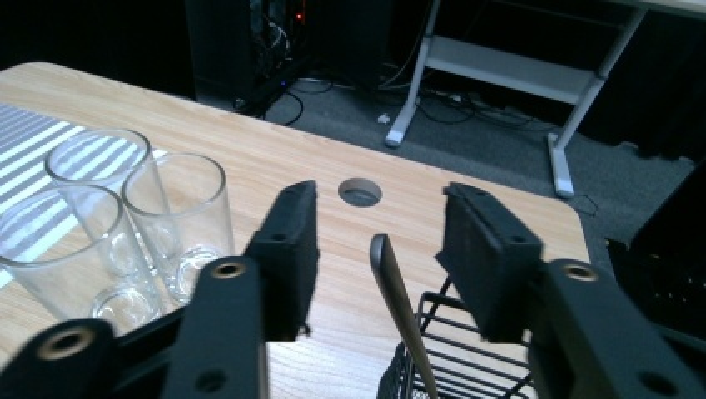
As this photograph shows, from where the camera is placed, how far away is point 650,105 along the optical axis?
167.6 centimetres

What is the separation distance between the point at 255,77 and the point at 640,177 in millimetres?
1809

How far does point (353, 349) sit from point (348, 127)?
1469 mm

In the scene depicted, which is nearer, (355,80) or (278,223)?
(278,223)

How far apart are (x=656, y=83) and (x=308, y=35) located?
1668mm

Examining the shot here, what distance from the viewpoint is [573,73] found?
153.0 cm

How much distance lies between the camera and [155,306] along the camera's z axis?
26.4 centimetres

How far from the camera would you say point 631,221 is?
141.8 centimetres

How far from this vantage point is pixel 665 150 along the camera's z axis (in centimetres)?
176.9

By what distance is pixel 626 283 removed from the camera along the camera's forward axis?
1.117 m

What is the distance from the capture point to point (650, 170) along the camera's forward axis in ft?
5.632

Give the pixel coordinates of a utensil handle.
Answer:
(398, 306)

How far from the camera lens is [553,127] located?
1.913 metres

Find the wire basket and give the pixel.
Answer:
(467, 353)

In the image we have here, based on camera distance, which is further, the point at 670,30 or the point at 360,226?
the point at 670,30

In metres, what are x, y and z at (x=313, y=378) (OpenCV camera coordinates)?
(-0.027, 0.128, 0.257)

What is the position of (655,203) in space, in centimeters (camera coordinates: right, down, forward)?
(128.6, 1.8, 152.2)

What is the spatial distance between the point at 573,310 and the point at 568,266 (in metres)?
0.014

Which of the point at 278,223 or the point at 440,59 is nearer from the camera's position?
the point at 278,223
